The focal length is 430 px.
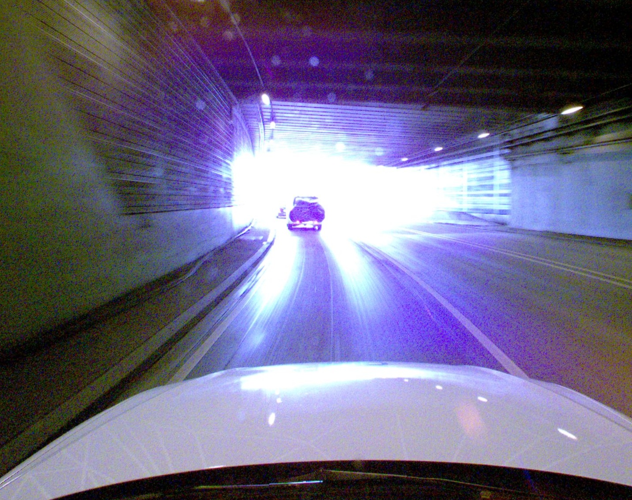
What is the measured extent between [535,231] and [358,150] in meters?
16.5

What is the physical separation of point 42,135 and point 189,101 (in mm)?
5444

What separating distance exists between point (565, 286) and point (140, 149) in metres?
7.40

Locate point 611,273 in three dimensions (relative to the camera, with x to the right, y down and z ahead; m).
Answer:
(5.70, 0.44, 8.00)

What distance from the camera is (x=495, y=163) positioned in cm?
2477

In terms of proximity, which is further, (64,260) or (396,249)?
(396,249)

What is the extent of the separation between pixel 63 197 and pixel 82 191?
41 centimetres

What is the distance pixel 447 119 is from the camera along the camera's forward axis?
18846 mm

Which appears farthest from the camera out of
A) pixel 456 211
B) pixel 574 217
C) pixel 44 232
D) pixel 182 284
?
pixel 456 211

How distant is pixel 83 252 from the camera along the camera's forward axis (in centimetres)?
579

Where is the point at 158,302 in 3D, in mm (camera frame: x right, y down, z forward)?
(-2245, 715, 6567)

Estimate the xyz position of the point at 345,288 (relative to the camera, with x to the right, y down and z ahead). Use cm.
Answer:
(54, 64, 754)

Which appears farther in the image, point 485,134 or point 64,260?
point 485,134

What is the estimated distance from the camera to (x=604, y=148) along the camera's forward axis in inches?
566

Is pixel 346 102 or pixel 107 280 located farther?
pixel 346 102

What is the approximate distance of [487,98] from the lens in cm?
1488

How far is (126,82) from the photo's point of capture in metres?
6.59

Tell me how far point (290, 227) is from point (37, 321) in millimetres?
17899

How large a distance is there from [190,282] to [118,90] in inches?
133

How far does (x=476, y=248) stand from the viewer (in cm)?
1267

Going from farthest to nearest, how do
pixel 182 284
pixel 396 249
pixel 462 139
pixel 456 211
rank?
pixel 456 211, pixel 462 139, pixel 396 249, pixel 182 284

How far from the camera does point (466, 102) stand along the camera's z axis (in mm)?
14833

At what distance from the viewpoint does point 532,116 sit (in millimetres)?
17710
